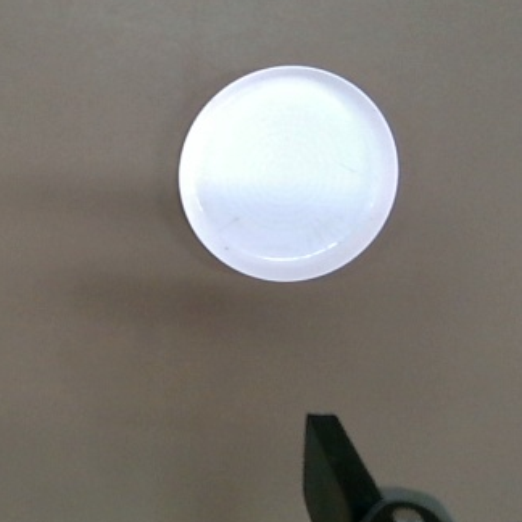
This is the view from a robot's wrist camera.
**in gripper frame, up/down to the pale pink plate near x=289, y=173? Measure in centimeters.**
Up by 3.9 centimeters.

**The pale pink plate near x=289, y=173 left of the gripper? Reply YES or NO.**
NO.

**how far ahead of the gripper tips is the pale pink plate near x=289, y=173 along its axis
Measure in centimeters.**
About 38.5 centimeters.

